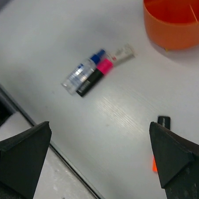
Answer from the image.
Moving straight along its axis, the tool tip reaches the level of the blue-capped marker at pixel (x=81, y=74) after 8.9 inches.
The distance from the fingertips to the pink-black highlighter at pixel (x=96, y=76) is 10.2 inches.
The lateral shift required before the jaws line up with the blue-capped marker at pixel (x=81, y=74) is 2.1 inches left.
